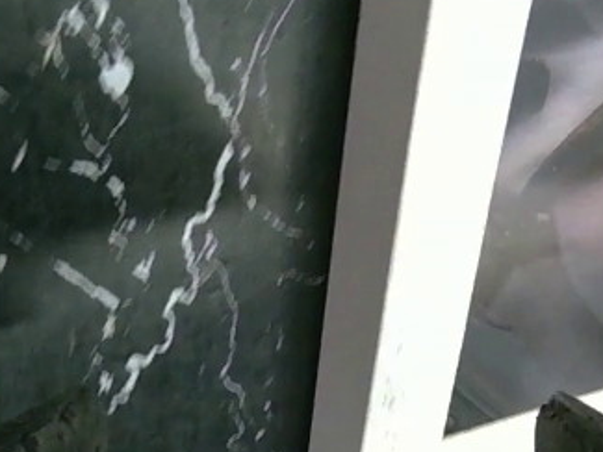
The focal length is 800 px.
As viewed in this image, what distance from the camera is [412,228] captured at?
178mm

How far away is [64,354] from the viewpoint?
174 millimetres

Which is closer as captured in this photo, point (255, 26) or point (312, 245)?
point (255, 26)

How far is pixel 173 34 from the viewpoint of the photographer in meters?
0.158

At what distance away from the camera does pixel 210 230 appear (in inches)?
7.05

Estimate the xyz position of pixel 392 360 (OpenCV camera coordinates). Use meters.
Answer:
(0.021, 0.031, 0.184)

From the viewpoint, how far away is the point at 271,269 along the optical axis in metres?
0.191

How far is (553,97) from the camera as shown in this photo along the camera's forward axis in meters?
0.205

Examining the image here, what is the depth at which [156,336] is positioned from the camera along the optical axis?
0.184m

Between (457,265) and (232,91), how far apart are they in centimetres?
7.1

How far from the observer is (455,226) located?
19.5cm

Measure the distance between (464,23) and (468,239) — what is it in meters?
0.057

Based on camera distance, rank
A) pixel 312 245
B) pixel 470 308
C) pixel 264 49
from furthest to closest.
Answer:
pixel 470 308, pixel 312 245, pixel 264 49

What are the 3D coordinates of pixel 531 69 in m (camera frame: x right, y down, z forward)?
(0.056, -0.038, 0.198)

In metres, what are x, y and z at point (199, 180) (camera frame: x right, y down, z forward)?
(-0.021, -0.009, 0.173)

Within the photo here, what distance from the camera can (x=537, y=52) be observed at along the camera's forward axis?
197 mm

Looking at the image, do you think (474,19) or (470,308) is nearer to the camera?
(474,19)

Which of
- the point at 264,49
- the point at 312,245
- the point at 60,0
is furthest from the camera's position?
the point at 312,245

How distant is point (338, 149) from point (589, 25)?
0.239ft

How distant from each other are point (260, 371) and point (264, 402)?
0.011 metres

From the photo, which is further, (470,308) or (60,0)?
(470,308)

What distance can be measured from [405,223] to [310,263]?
0.102 ft

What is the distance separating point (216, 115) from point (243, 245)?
1.25 inches
